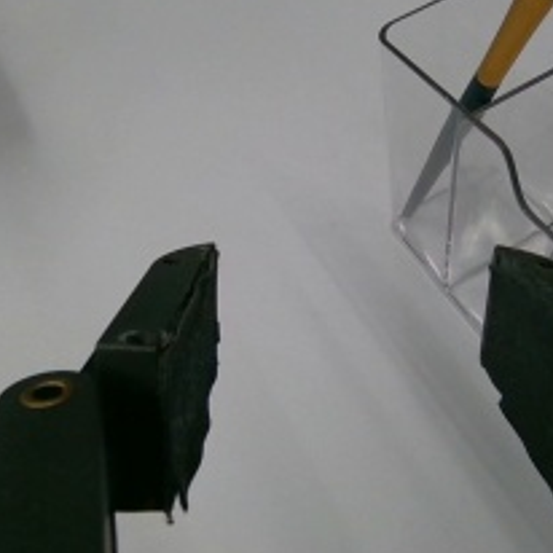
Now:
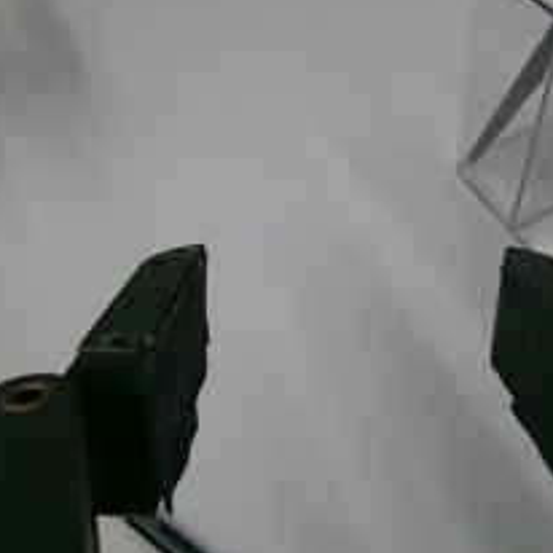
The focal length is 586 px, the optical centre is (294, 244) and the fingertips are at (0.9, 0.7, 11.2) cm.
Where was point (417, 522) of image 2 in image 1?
out of view
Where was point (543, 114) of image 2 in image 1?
[456, 187]
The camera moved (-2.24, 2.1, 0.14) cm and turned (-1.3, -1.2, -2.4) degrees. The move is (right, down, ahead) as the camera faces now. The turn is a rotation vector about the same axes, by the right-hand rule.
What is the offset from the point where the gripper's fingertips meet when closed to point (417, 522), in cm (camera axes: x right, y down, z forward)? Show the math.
Match in image 1: out of view, so can't triangulate
Depth ≈ 18.5 cm
Right of the camera = (x - centre x) × depth / focal length = (417 - 294) × 18.5 / 586 = 3.9 cm
Down from the camera = (y - centre y) × depth / focal length = (522 - 244) × 18.5 / 586 = 8.8 cm
From the fingertips = (right, down, depth) - fingertips = (3.9, 8.8, 18.5) - (0.9, 0.7, 11.2) = (3.0, 8.1, 7.3) cm
Between the fingers? no
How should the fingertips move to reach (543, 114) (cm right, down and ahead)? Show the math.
Match in image 1: (456, 187)
Lens distortion: small
Without the rotation = (456, 187) rotated by (1.3, 1.2, 2.4) degrees = (472, 180)
Disparity in x = 472 - 543 = -71 px
Pixels from centre = 472 - 294 = 178 px
Depth = (focal length × move right - pixels from centre × move ahead) / disparity = (586 × (-2.24) - 178 × 0.14) / (-71) = (-1312.64 - 24.92) / (-71) = -1337.56 / (-71) = 18.8 cm
Right of the camera = (x - centre x) × depth / focal length = (543 - 294) × 18.8 / 586 = 8.0 cm
Down from the camera = (y - centre y) × depth / focal length = (114 - 244) × 18.8 / 586 = -4.2 cm
From the fingertips = (right, down, depth) - fingertips = (8.0, -4.2, 18.8) - (0.9, 0.7, 11.2) = (7.1, -4.9, 7.6) cm
Between the fingers? no
